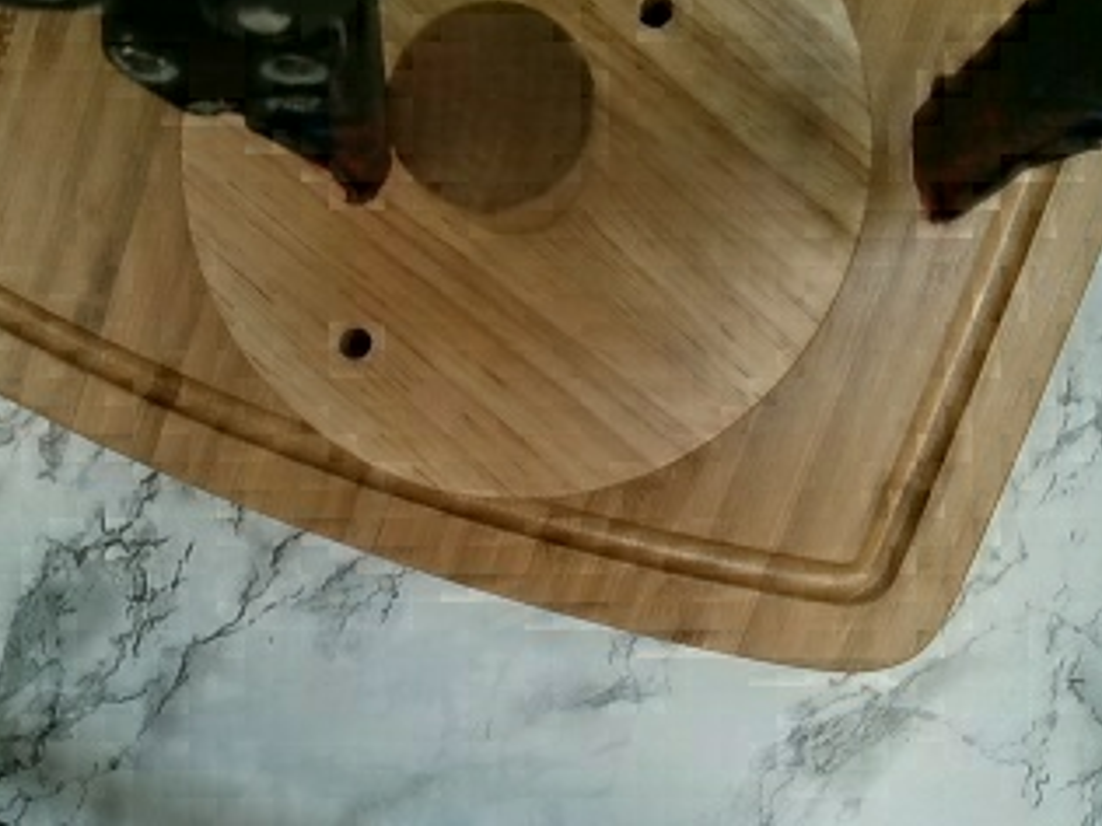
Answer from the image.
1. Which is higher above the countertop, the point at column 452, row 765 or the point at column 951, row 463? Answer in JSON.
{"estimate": "point at column 951, row 463"}
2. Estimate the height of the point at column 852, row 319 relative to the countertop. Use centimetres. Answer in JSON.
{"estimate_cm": 2.0}
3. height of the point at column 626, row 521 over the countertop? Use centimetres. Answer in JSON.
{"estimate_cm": 1.8}
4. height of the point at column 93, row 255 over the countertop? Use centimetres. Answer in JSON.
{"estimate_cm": 2.0}
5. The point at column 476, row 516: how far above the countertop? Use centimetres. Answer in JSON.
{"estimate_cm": 1.7}
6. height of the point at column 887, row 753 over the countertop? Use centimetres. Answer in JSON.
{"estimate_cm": 0.0}
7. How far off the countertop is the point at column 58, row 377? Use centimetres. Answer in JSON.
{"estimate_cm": 2.0}
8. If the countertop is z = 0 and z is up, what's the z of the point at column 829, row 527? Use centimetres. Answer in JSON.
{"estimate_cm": 2.0}
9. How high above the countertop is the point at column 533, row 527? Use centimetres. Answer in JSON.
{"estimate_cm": 1.7}
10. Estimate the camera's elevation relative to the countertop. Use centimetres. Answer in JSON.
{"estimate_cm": 27.0}
